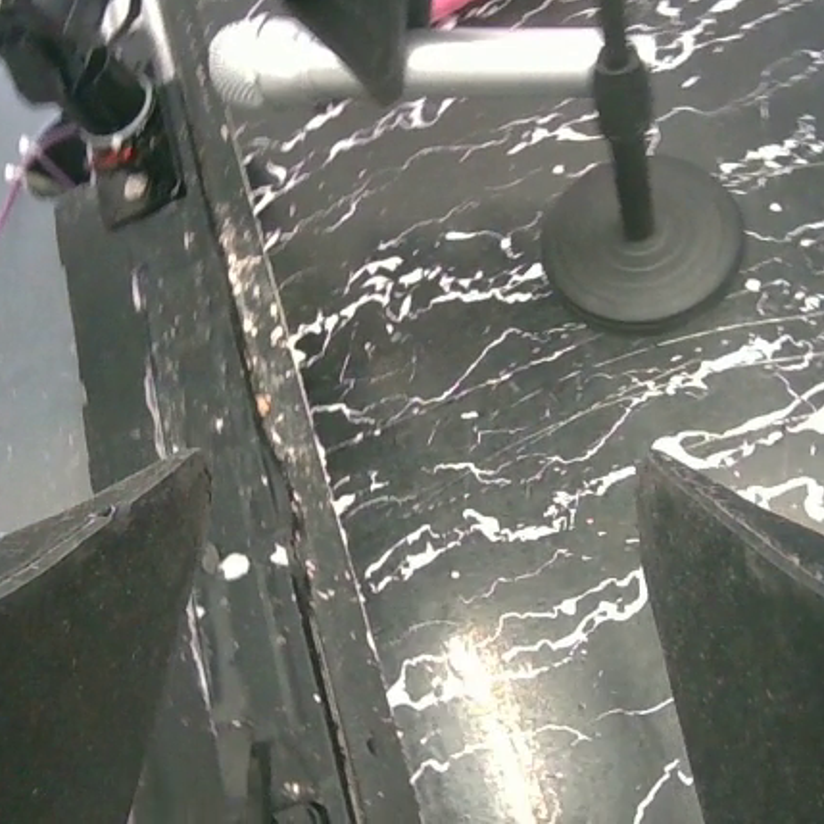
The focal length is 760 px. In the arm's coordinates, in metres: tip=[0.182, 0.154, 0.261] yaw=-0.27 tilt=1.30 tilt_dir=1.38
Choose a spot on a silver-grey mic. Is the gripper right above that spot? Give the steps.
Silver-grey mic: pixel (267, 64)
Going straight down, the gripper lands at: (572, 613)
Gap right in the picture ≈ -0.123 m
Gap up in the picture ≈ 0.269 m
Picture right, in the arm's axes = (cos(yaw), sin(yaw)) = (cos(-0.27), sin(-0.27)) = (0.964, -0.267)
Picture up, in the arm's axes = (-sin(yaw), cos(yaw)) = (0.267, 0.964)
Move = gap right × picture right + gap up × picture up = -0.123 × (0.964, -0.267) + 0.269 × (0.267, 0.964) = (-0.047, 0.292) m
Goal = tip + move = (0.182, 0.154) + (-0.047, 0.292) = (0.135, 0.446) m
Length of the move = √((-0.047)² + 0.292²) = 0.296 m
Lined up (within 0.02 m)? 0.296 ≥ 0.02, so no
